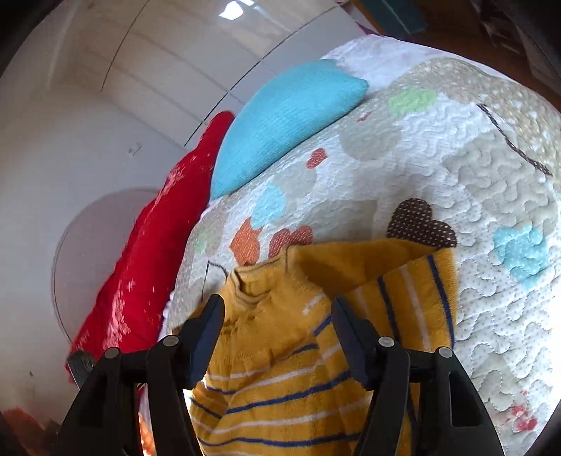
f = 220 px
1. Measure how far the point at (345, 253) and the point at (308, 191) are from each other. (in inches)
5.9
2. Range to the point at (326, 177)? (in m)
0.295
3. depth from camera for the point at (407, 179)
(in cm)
19.3
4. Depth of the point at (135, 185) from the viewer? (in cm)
150.6
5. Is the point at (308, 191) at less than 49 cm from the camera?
yes
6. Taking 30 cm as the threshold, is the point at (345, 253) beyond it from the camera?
no
